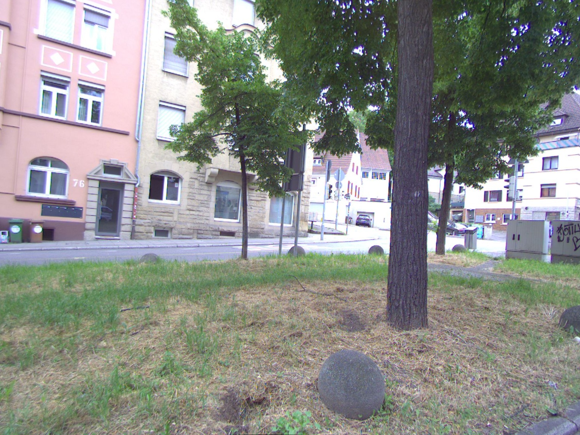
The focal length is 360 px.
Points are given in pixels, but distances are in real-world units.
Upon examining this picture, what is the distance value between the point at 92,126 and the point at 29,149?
2.60 metres

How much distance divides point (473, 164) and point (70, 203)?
15.6 meters

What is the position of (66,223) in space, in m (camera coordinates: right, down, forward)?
(-9.57, 0.23, 14.79)

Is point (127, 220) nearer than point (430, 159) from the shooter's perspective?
No

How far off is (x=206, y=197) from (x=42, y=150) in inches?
290

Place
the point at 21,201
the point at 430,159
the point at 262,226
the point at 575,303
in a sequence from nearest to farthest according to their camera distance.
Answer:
1. the point at 575,303
2. the point at 430,159
3. the point at 21,201
4. the point at 262,226

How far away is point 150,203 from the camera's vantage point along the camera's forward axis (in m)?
16.8

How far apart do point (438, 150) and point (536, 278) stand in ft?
17.5

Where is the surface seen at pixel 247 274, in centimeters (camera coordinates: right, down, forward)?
(-74, 96, 616)

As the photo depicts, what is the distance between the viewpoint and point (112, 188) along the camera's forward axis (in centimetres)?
1612

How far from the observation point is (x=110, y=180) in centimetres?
1608

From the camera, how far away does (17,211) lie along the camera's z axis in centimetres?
1397

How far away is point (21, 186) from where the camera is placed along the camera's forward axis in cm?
1404

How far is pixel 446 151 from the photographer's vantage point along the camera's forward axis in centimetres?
1198

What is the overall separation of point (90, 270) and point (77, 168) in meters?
11.0

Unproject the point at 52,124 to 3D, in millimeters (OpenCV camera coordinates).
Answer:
(-10044, -3753, 14545)

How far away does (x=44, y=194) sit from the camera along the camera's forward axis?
575 inches

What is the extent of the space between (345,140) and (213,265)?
3400 mm

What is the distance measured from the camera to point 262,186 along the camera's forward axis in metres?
8.24

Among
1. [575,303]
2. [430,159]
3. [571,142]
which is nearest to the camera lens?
[575,303]

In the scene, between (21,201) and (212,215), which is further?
(212,215)

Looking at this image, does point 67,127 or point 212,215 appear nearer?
point 67,127

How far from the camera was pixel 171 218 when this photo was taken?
17375 mm
